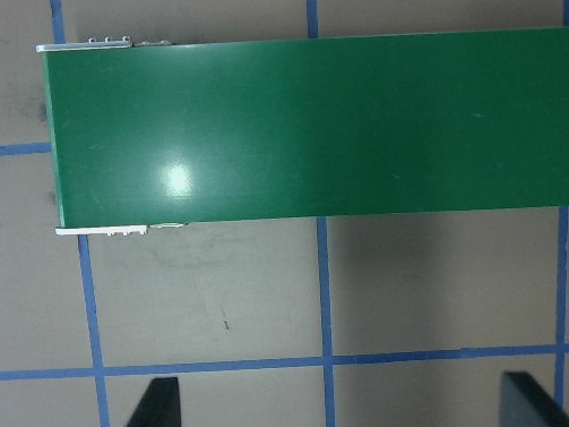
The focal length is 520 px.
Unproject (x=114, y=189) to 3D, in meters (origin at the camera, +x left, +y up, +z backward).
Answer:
(0.146, 0.021, -0.452)

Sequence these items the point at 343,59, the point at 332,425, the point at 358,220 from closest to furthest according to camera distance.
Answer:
the point at 343,59, the point at 358,220, the point at 332,425

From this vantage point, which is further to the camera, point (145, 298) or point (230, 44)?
point (145, 298)

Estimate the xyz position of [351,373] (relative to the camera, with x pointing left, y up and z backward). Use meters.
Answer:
(-0.070, -0.166, -0.548)

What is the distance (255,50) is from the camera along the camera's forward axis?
43.0 cm

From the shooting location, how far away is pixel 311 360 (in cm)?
54.7

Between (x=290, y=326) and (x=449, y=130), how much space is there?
0.827ft

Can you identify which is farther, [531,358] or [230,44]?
[531,358]

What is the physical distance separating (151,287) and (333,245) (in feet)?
0.623

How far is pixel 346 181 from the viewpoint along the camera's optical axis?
1.459ft

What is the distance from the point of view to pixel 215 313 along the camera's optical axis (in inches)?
21.31

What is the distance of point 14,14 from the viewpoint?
0.496 m

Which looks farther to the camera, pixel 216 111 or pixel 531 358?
pixel 531 358

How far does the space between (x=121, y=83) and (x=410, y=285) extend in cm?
33.3

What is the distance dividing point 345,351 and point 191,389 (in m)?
0.166

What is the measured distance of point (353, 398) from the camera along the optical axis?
55.3 centimetres

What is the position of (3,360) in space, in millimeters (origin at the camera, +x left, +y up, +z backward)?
(293, -154, -558)

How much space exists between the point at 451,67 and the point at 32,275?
0.451 metres

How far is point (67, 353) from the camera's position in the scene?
1.820 ft

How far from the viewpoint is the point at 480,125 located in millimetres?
433

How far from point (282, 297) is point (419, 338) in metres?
0.147

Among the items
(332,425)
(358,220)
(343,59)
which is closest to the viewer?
(343,59)

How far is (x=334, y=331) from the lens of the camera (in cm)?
54.1
